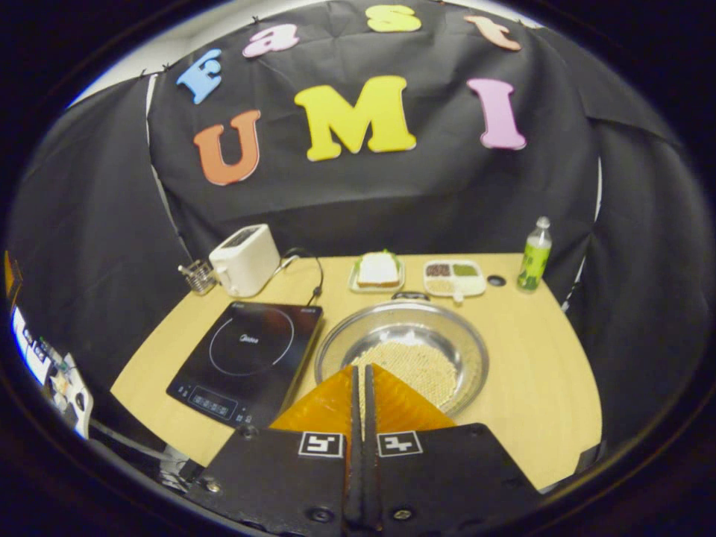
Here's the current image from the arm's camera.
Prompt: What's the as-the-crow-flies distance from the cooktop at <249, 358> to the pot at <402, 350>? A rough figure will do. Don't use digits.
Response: twelve inches

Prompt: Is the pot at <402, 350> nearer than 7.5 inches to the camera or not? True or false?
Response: false

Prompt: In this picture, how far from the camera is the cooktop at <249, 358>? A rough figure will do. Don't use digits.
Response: sixteen inches

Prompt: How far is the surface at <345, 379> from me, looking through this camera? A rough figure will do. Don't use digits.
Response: five inches

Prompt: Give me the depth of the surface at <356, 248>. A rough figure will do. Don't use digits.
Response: thirty-six inches

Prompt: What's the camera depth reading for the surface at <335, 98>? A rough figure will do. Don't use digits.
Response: twenty-three inches

